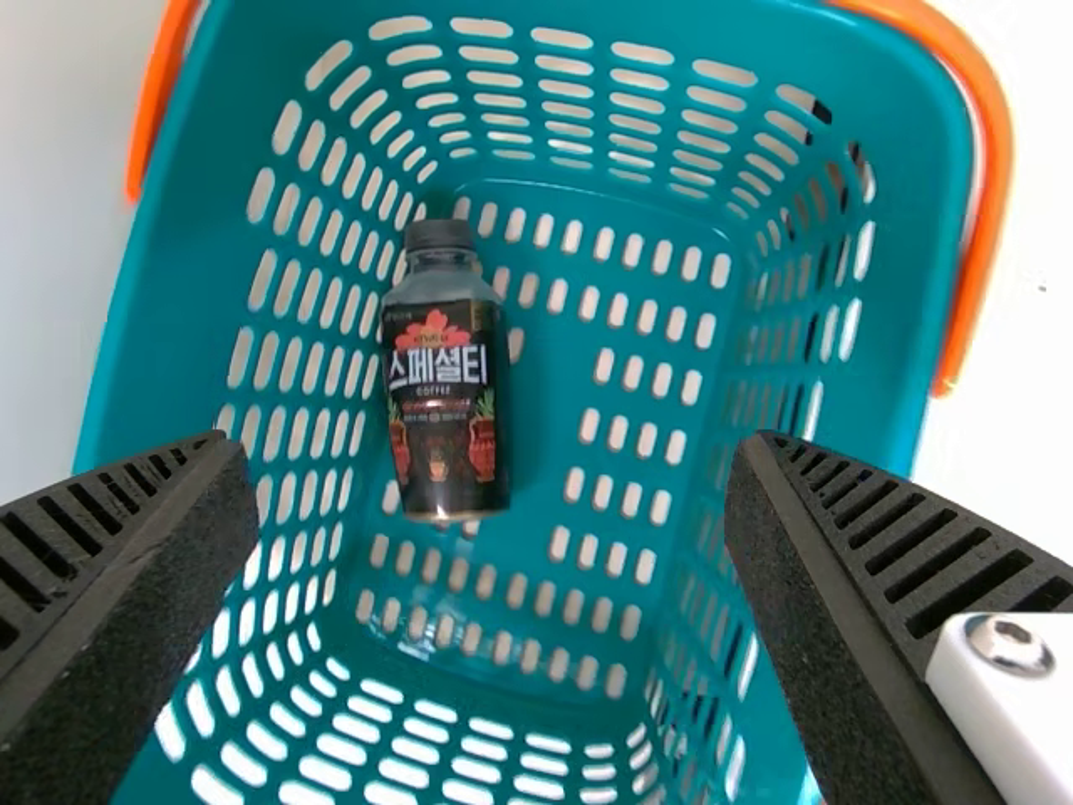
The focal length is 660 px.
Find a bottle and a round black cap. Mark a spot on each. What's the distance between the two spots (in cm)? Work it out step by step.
Bottle: pixel (441, 319), depth: about 34.4 cm
Round black cap: pixel (433, 233), depth: about 35.9 cm
Gap across the image: about 4.9 cm
Depth gap = 35.9 - 34.4 = 1.5 cm
Straight-line distance = sqrt(gap across the image^2 + depth gap^2) = sqrt(4.9^2 + 1.5^2) = 5.1 cm
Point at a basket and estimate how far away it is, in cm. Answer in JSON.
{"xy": [713, 193], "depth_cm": 36.0}
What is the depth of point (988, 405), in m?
0.245
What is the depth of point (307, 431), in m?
0.339
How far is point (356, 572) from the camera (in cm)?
42.1
